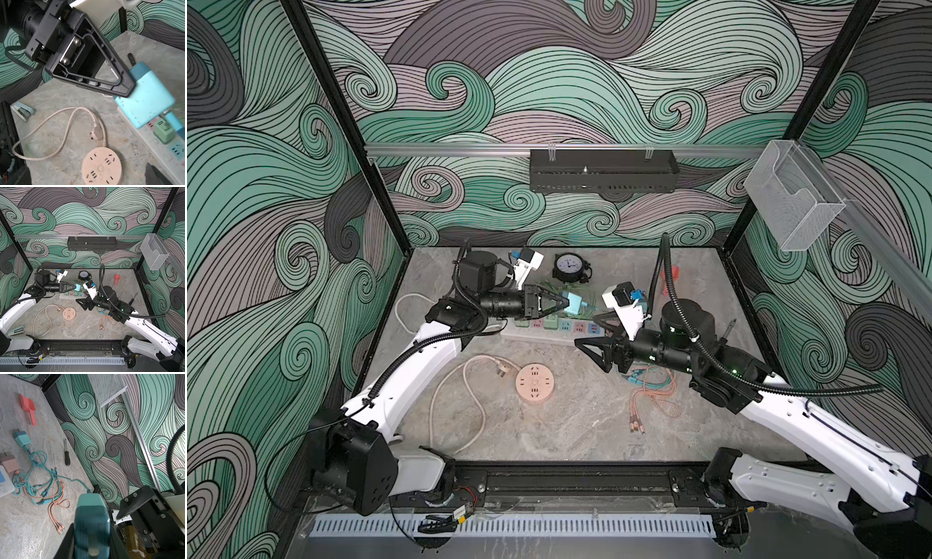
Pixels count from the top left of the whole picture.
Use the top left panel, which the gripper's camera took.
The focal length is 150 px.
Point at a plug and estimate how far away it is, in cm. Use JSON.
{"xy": [147, 98], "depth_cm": 12.6}
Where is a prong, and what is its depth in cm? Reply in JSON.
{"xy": [131, 59], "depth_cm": 64.7}
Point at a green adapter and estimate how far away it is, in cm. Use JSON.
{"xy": [163, 132], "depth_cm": 34.4}
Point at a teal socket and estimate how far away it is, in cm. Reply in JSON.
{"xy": [177, 148], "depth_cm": 35.5}
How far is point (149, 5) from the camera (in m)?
0.67
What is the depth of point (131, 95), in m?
0.13
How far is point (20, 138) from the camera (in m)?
0.53
